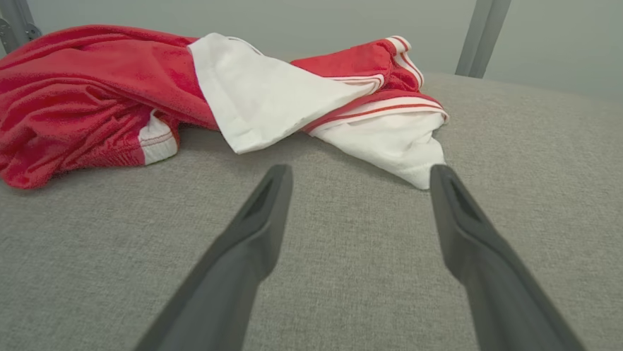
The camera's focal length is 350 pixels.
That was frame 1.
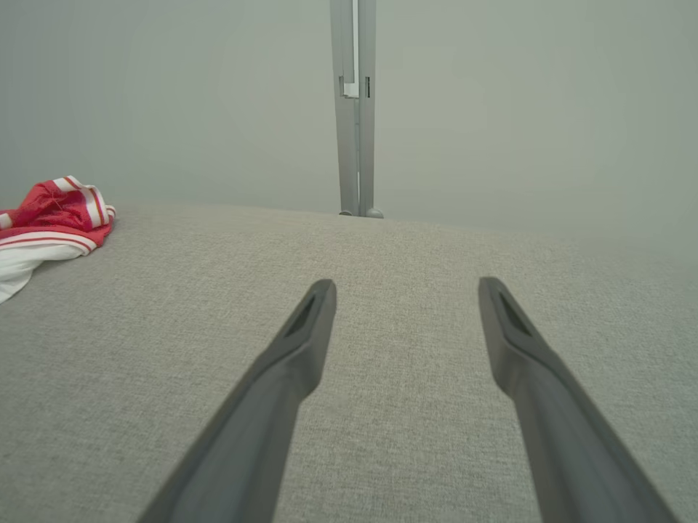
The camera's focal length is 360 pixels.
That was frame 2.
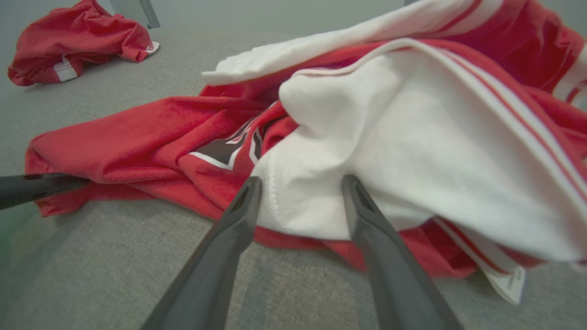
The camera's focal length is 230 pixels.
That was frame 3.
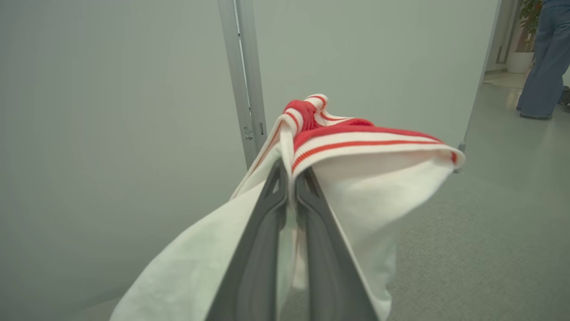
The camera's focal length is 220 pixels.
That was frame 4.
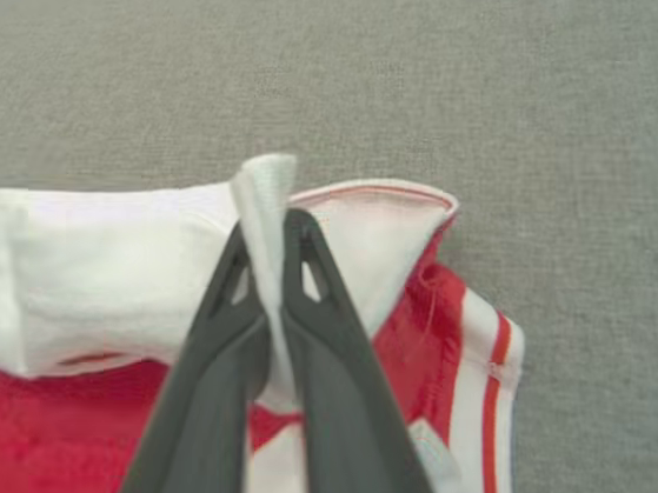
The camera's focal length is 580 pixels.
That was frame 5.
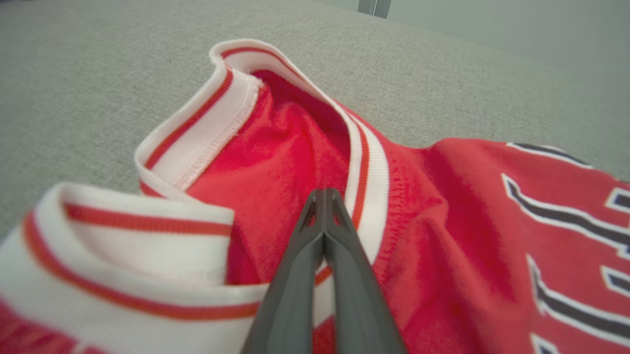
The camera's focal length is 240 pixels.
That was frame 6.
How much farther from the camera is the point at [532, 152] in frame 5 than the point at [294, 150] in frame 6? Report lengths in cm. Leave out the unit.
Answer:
9.3
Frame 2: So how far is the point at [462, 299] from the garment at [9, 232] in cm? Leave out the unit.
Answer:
41.4
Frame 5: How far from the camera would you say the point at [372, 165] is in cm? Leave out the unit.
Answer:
22.8
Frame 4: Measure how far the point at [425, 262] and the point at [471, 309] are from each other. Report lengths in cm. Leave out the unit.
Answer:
7.8
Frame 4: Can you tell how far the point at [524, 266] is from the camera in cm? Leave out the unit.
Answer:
32.9
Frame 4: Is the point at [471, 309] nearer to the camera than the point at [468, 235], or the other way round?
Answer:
point at [471, 309]
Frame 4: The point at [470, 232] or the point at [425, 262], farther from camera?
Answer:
point at [470, 232]
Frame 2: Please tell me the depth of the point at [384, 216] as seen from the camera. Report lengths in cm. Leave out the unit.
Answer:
75.3
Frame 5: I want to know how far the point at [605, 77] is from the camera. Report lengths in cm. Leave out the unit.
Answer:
23.8
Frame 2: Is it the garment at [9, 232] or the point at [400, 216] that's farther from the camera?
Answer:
point at [400, 216]
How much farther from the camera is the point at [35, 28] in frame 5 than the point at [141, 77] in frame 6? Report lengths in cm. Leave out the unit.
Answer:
15.7
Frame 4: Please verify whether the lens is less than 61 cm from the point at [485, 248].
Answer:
Yes
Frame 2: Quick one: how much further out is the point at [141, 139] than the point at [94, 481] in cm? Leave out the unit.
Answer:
58.5
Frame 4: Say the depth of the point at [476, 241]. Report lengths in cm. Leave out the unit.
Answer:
37.7
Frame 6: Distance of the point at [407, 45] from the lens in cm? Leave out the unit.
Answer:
22.7
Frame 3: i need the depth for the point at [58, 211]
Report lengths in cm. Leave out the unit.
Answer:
14.8
